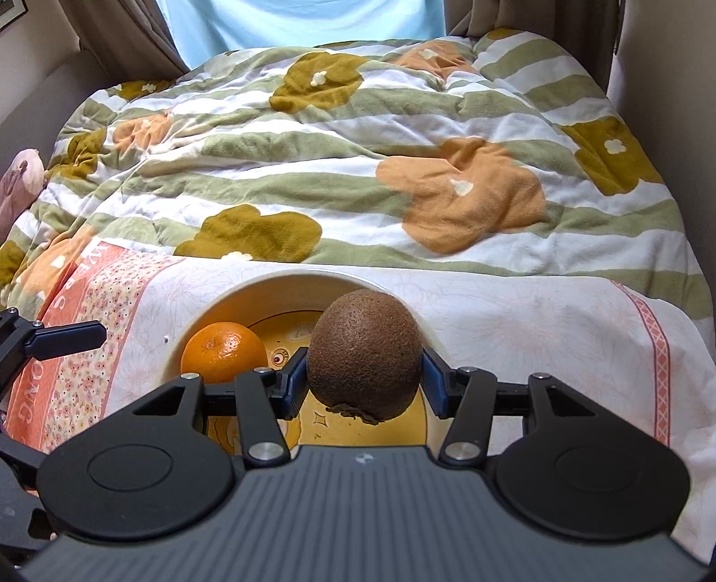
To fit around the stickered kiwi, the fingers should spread 44 millimeters.
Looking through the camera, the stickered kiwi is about 118 millimeters away.
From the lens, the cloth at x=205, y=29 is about 1043 millimeters away.
